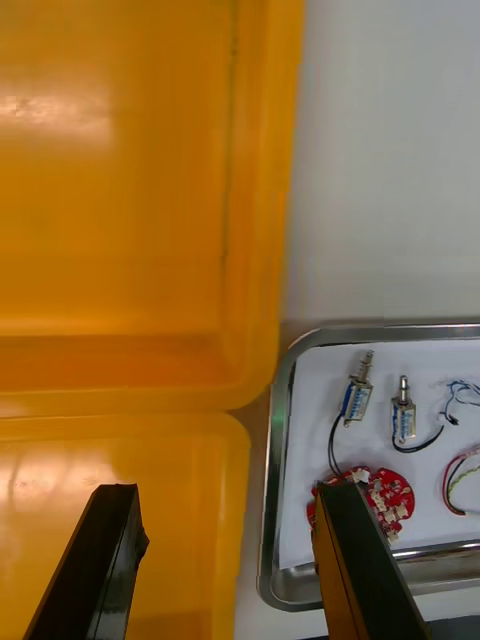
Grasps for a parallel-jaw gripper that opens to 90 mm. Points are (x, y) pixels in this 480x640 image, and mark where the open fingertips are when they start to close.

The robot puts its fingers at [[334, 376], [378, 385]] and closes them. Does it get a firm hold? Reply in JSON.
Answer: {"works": true}

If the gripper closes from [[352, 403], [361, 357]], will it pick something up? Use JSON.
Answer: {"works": false, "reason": "too_narrow"}

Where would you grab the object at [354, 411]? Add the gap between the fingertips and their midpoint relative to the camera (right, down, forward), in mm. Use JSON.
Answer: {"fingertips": [[326, 388], [375, 398]], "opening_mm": 43, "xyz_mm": [92, 63, 300]}

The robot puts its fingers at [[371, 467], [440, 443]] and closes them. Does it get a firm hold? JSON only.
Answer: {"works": false, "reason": "misses"}

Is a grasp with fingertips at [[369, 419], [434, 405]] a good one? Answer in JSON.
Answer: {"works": true}

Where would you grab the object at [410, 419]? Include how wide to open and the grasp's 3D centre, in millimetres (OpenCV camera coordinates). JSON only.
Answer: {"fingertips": [[372, 420], [431, 407]], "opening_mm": 52, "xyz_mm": [139, 83, 315]}

